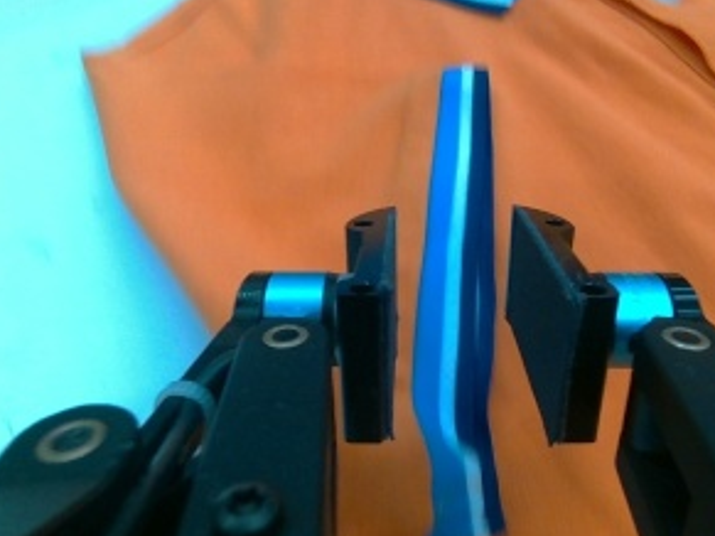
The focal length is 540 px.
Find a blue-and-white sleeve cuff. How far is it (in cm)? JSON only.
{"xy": [458, 200], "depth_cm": 15.6}
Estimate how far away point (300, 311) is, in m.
0.084
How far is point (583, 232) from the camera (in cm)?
15.4
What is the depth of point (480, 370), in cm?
12.7
